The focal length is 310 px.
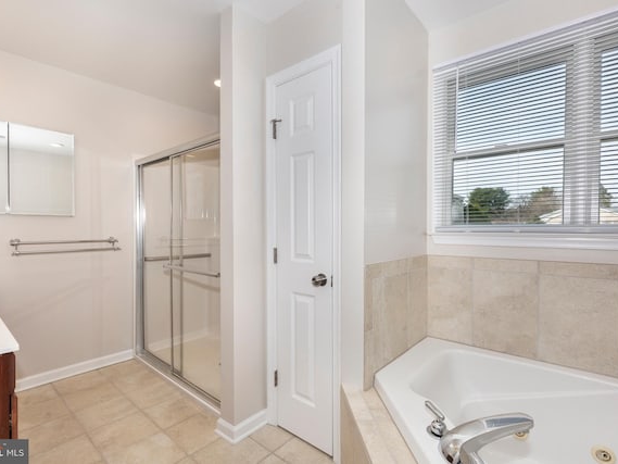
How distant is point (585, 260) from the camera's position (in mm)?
1623

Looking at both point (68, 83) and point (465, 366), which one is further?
point (68, 83)

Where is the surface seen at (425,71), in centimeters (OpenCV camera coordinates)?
(76, -105, 208)

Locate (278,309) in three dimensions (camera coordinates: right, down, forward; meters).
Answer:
(-0.19, 0.47, 1.92)

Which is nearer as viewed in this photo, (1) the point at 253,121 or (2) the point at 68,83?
(1) the point at 253,121

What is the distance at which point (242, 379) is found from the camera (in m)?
1.84

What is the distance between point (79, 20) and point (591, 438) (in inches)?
139

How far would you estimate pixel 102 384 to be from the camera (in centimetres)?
242

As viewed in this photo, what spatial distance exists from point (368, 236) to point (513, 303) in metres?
0.99

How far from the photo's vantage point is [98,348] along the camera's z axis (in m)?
2.70

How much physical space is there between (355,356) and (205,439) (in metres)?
1.05

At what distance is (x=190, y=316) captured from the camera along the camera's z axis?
2.59 m

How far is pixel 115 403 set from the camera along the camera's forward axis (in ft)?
7.06

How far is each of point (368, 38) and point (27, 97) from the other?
100 inches

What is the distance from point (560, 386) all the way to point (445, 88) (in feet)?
5.90

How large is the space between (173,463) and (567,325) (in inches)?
85.3

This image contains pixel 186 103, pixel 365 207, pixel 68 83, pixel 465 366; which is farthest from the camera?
pixel 186 103

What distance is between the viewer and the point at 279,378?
1900mm

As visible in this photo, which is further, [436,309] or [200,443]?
[436,309]

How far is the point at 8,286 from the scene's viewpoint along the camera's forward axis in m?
2.23

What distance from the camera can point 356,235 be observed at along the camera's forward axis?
1.55m

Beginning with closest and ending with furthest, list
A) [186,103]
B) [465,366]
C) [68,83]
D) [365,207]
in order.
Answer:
[365,207] → [465,366] → [68,83] → [186,103]

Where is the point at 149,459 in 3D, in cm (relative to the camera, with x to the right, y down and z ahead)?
(-85, 120, 165)
